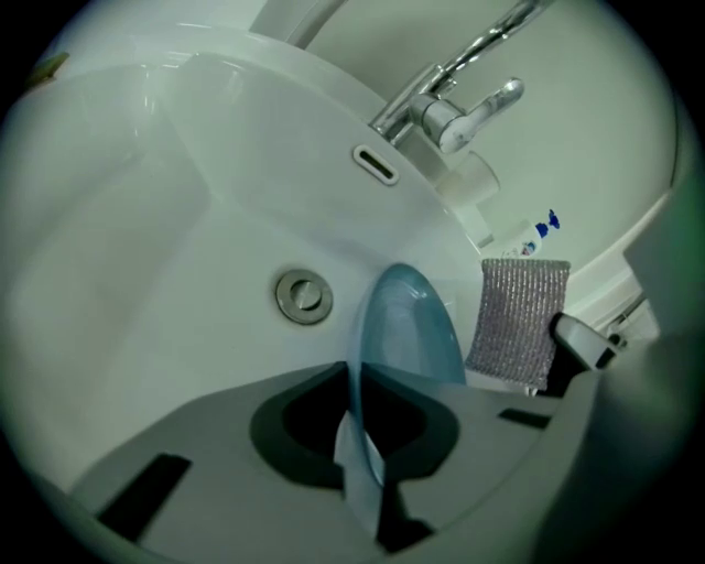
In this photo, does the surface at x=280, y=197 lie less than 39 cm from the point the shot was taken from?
Yes
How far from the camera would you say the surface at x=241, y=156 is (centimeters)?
12.4 cm
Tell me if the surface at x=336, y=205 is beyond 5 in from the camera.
Yes
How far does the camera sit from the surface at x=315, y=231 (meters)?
0.191 m
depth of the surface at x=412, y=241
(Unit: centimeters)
21.2 cm
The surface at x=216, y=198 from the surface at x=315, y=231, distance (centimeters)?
12.0 cm
